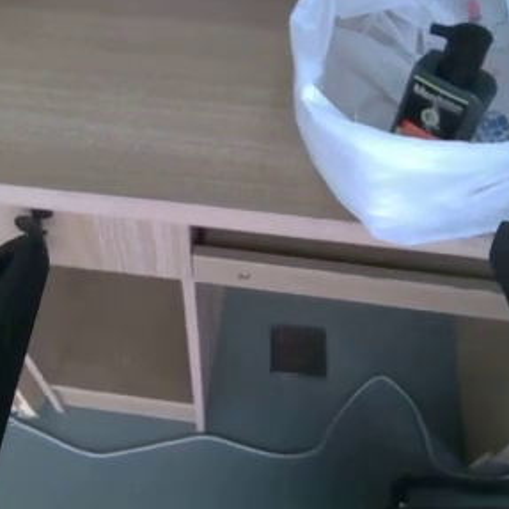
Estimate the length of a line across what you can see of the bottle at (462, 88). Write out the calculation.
True size: about 6.3 cm
Edge pixels: (414, 70), (492, 99)
Size in the image = sqrt((492 - 414)^2 + (99 - 70)^2) = 83 px
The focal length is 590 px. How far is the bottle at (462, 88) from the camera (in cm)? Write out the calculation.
Depth = focal length * true size / size in the image = 590 * 6.3 / 83 = 44.8 cm
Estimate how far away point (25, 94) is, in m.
0.582
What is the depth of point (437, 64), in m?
0.460
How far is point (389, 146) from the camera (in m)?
0.402
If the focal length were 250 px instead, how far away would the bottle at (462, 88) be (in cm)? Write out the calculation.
Depth = focal length * true size / size in the image = 250 * 6.3 / 83 = 19.0 cm
